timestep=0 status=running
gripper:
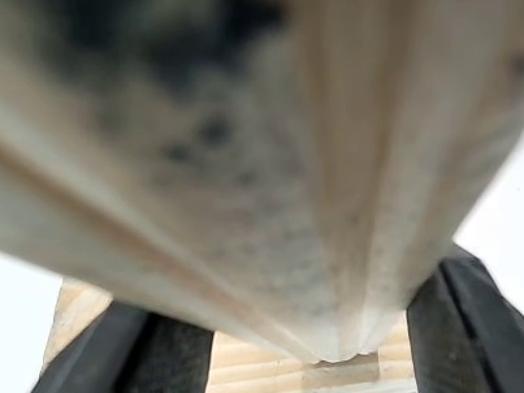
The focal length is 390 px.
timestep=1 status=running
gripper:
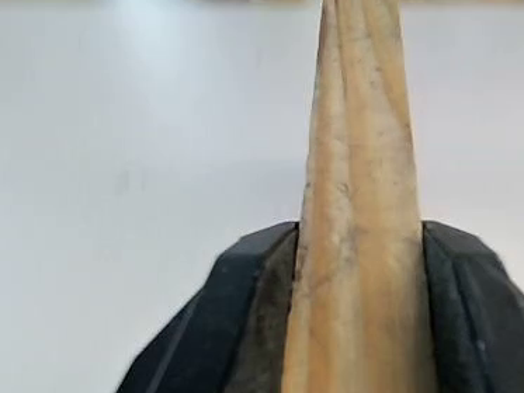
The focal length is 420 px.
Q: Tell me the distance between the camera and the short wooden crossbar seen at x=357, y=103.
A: The short wooden crossbar seen at x=357, y=103 has a depth from the camera of 11.9 cm.
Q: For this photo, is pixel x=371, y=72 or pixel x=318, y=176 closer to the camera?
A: Of pixel x=371, y=72 and pixel x=318, y=176, the one in front from the camera's view is pixel x=318, y=176.
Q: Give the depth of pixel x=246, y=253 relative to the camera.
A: Looking through the camera, pixel x=246, y=253 is about 8.1 cm away.
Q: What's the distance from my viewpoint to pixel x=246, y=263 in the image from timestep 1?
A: The distance between the lens and pixel x=246, y=263 in the image from timestep 1 is 7.7 cm.
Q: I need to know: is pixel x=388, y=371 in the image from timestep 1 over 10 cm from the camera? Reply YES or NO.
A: NO
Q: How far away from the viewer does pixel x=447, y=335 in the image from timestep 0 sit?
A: The range from the camera to pixel x=447, y=335 in the image from timestep 0 is 6.2 cm.
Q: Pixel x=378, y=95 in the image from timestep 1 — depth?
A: Looking through the camera, pixel x=378, y=95 in the image from timestep 1 is about 12.0 cm away.
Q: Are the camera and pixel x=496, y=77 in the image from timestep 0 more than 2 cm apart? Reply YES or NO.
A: YES
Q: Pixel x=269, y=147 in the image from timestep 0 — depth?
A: Looking through the camera, pixel x=269, y=147 in the image from timestep 0 is about 4.2 cm away.
